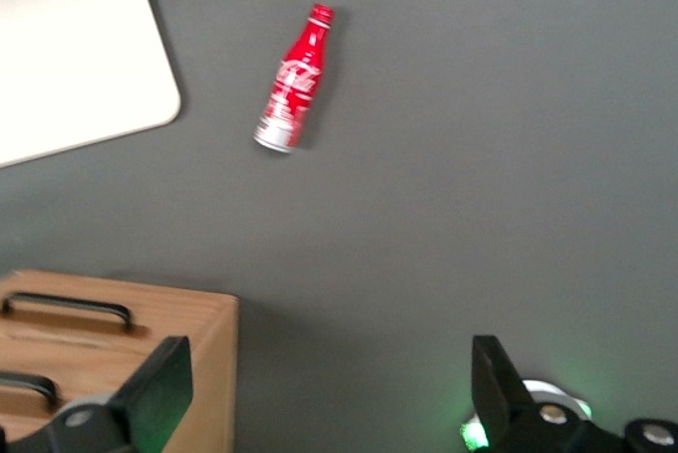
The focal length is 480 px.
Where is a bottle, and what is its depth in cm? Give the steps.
Location: (280, 124)
Opposite edges: (272, 148), (324, 6)
Apparent size = sqrt((324 - 272)**2 + (148 - 6)**2) = 151 px
Real size ~ 18.7 cm
Distance from the camera = focal length * real size / apparent size = 480 * 18.7 / 151 = 59.4 cm
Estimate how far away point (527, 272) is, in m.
0.693
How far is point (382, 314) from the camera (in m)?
0.717
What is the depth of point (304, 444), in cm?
77.6
